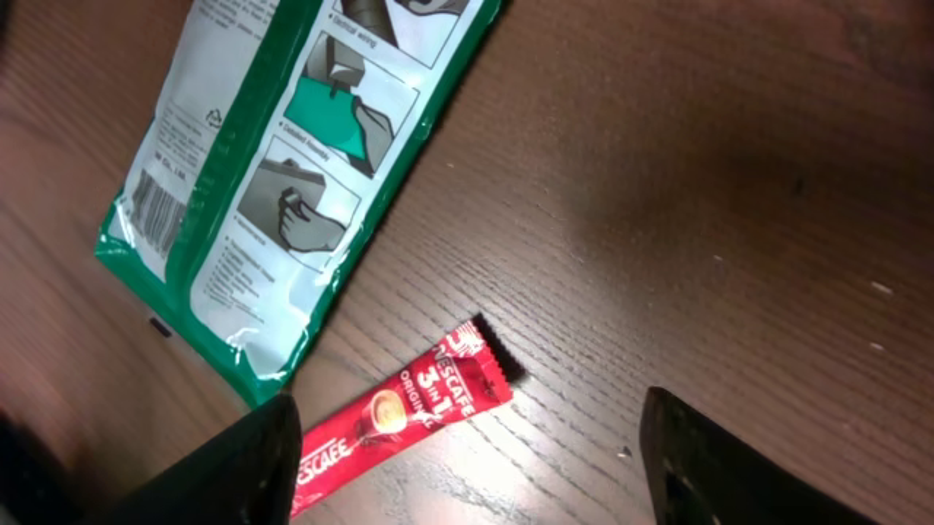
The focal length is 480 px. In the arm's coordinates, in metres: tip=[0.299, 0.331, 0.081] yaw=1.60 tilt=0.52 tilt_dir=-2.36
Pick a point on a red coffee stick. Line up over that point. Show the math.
Red coffee stick: at (453, 385)
Spot straight below the gripper: (550, 341)
Gap right in the image: about -0.036 m
Gap up in the image: about -0.019 m
Image right, in the arm's axes = (cos(yaw), sin(yaw)) = (cos(1.60), sin(1.60)) = (-0.029, 1.000)
Image up, in the arm's axes = (-sin(yaw), cos(yaw)) = (-1.000, -0.029)
Move = gap right * image right + gap up * image up = -0.036 * (-0.029, 1.000) + (-0.019) * (-1.000, -0.029) = (0.020, -0.035) m
New position = tip + move = (0.299, 0.331) + (0.020, -0.035) = (0.319, 0.296) m
Distance to move = sqrt(0.020^2 + (-0.035)^2) = 0.040 m
Lined up already (within 0.02 m)? 0.040 >= 0.02, so no
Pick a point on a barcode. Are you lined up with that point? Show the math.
Barcode: at (156, 216)
Spot straight below the gripper: (550, 341)
Gap right in the image: about -0.188 m
Gap up in the image: about 0.048 m
Image right, in the arm's axes = (cos(yaw), sin(yaw)) = (cos(1.60), sin(1.60)) = (-0.029, 1.000)
Image up, in the arm's axes = (-sin(yaw), cos(yaw)) = (-1.000, -0.029)
Move = gap right * image right + gap up * image up = -0.188 * (-0.029, 1.000) + 0.048 * (-1.000, -0.029) = (-0.043, -0.189) m
New position = tip + move = (0.299, 0.331) + (-0.043, -0.189) = (0.256, 0.142) m
Distance to move = sqrt((-0.043)^2 + (-0.189)^2) = 0.194 m
Lined up (within 0.02 m)? 0.194 >= 0.02, so no
